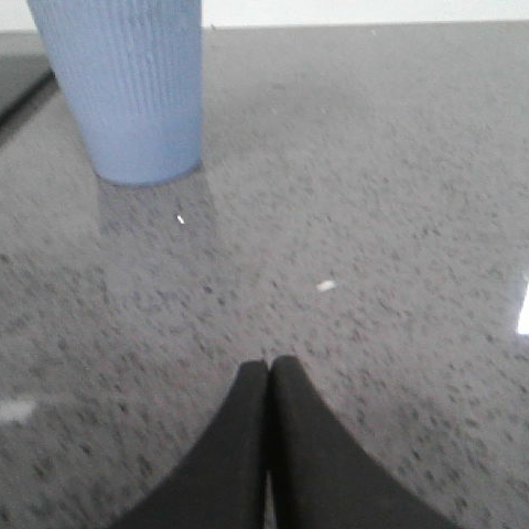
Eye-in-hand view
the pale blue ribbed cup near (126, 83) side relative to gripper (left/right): left
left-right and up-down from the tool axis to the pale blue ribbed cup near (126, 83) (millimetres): left by 61, up by 58
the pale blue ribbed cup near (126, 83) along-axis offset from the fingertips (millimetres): 143
